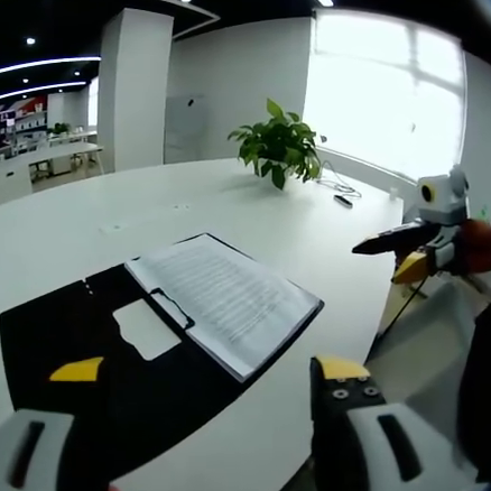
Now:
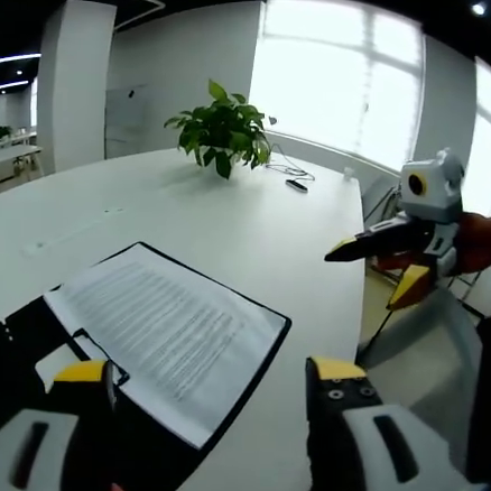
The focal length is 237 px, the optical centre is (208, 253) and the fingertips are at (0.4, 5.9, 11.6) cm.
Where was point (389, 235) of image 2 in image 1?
[405, 235]
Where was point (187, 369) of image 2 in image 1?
[240, 322]
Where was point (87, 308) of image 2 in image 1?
[164, 274]
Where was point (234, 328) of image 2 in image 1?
[279, 299]
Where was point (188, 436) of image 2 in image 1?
[236, 368]
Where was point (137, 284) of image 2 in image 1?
[204, 261]
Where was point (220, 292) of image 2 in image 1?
[269, 274]
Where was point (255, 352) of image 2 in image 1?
[293, 317]
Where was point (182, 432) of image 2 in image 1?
[231, 364]
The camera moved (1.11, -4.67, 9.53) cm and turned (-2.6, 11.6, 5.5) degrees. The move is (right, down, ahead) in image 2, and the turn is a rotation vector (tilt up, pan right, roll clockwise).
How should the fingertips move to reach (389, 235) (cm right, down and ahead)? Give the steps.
Same point in image 1: (405, 235)
Lens distortion: too large to triangulate
Estimated depth ≈ 22.4 cm
Right of the camera ≈ 21.8 cm
Down from the camera ≈ -2.1 cm
From the fingertips = (right, down, depth) - fingertips = (21.8, -2.1, 22.4) - (0.4, 5.9, 11.6) = (21.4, -8.0, 10.8) cm
Is that point where the fingertips would close? no
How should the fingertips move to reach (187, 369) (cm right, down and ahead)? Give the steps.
Same point in image 1: (240, 322)
Lens distortion: too large to triangulate
Estimated depth ≈ 24.2 cm
Right of the camera ≈ -2.4 cm
Down from the camera ≈ 12.9 cm
From the fingertips = (right, down, depth) - fingertips = (-2.4, 12.9, 24.2) - (0.4, 5.9, 11.6) = (-2.8, 7.0, 12.6) cm
Is that point where the fingertips would close? no
